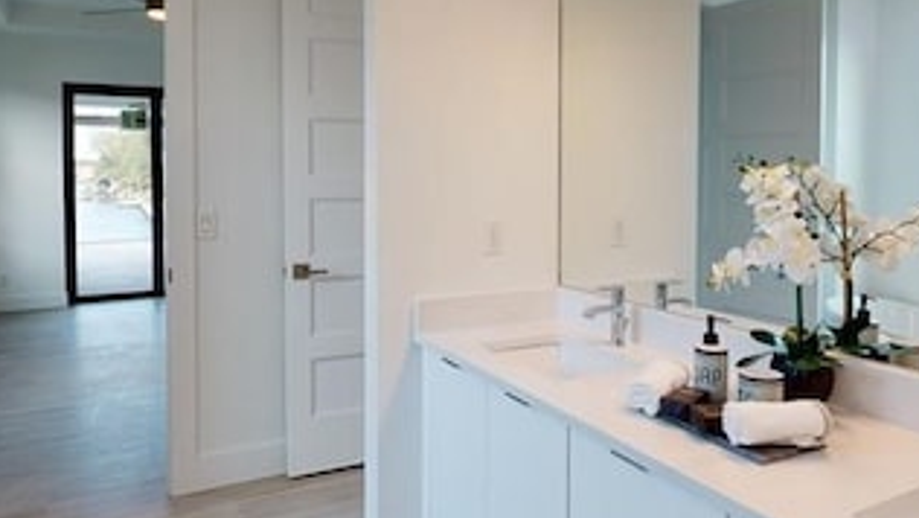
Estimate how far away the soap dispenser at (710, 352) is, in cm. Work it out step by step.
Edge pixels: (713, 314), (709, 398)
Physical size ≈ 17.4 cm
Apparent size = √((713 − 709)² + (398 − 314)²) = 84 px
Focal length ≈ 730 px
Depth = focal length × physical size / apparent size = 730 × 17.4 / 84 = 151.2 cm
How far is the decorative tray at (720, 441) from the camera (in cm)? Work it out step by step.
Edge pixels: (656, 417), (820, 451)
Physical size ≈ 29.8 cm
Apparent size = √((820 − 656)² + (451 − 417)²) = 167 px
Depth = focal length × physical size / apparent size = 730 × 29.8 / 167 = 130.3 cm
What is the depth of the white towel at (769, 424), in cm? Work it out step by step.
Edge pixels: (722, 425), (830, 425)
Physical size ≈ 19.2 cm
Apparent size = 830 − 722 = 108 px
Depth = focal length × physical size / apparent size = 730 × 19.2 / 108 = 129.8 cm
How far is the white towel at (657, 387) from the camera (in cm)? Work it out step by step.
Edge pixels: (677, 362), (630, 410)
Physical size ≈ 14.0 cm
Apparent size = √((677 − 630)² + (410 − 362)²) = 67 px
Depth = focal length × physical size / apparent size = 730 × 14.0 / 67 = 152.5 cm
